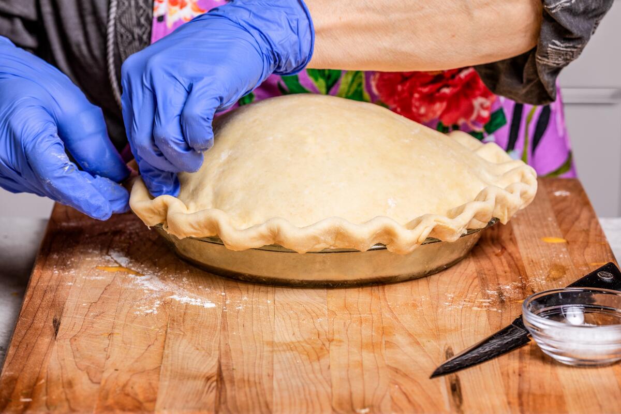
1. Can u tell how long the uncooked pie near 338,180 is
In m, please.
About 0.255 metres.
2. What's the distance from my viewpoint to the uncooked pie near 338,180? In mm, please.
About 678 millimetres.
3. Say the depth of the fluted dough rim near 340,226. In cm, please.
About 65.1 centimetres.
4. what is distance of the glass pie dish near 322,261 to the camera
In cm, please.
About 68.1 centimetres.
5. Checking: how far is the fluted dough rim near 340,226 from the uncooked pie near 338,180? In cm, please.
About 3.9 centimetres.
